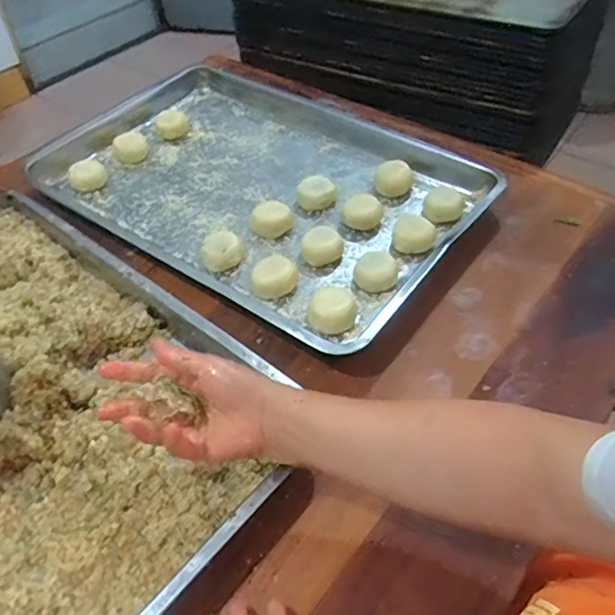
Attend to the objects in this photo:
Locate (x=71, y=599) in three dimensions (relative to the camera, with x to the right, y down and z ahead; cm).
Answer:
(-18.8, 23.2, 45.5)

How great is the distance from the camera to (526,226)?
0.758 meters

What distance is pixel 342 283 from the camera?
0.705 meters

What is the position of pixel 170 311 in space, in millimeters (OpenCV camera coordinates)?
(-152, 4, 634)

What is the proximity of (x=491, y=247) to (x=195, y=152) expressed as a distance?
48.5 cm

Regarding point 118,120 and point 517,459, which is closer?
point 517,459

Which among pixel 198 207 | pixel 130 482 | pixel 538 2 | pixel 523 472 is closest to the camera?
pixel 523 472

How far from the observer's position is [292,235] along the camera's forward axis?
0.766 meters

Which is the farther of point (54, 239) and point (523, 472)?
point (54, 239)

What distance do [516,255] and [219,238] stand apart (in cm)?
37.8

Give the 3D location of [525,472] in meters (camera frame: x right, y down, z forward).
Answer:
(0.142, 0.108, 0.373)

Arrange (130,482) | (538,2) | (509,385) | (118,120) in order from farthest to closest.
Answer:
(538,2) > (118,120) > (509,385) > (130,482)

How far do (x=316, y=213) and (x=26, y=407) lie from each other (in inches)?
17.62

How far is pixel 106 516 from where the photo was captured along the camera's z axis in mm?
496

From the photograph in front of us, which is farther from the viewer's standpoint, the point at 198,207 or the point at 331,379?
the point at 198,207

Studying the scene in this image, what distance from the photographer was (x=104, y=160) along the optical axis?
0.890 metres

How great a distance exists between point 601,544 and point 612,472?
0.065m

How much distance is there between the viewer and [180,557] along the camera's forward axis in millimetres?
479

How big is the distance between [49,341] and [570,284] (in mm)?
593

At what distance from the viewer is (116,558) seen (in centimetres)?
48.2

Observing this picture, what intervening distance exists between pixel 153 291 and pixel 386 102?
0.618 m

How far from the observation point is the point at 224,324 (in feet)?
2.268

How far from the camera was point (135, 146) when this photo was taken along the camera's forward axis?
2.961 feet
